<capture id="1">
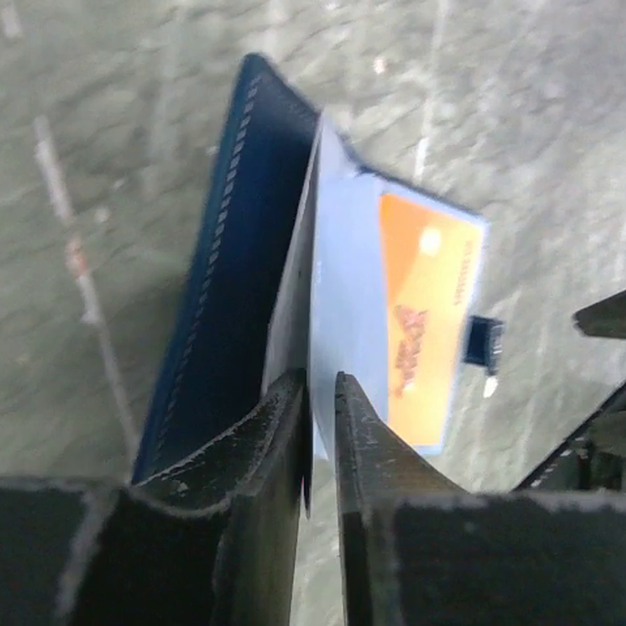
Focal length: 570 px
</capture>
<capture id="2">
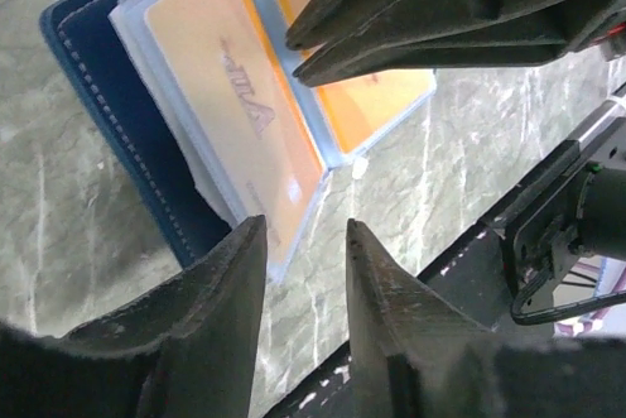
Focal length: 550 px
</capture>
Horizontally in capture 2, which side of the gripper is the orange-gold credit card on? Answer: Left.
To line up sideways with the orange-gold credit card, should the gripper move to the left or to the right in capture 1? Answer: Right.
